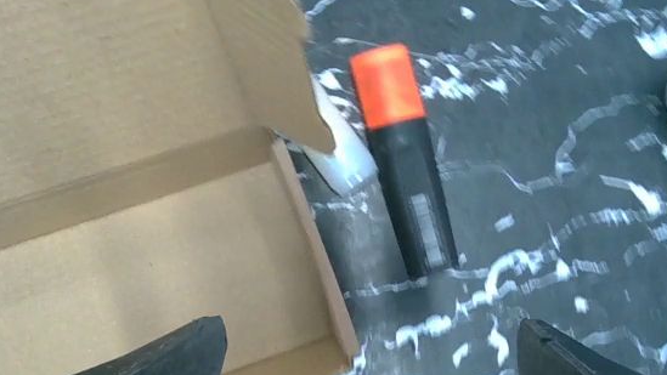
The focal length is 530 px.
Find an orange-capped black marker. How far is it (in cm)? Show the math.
Pixel: (380, 67)
Edge pixels: (378, 47), (429, 272)
Apparent size = √((429 - 378)² + (272 - 47)²) = 231 px
Physical size ≈ 10.4 cm
Distance from the camera = focal length · physical size / apparent size = 530 · 10.4 / 231 = 23.9 cm
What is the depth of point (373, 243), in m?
0.255
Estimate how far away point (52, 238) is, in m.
0.235
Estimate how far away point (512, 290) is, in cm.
26.7
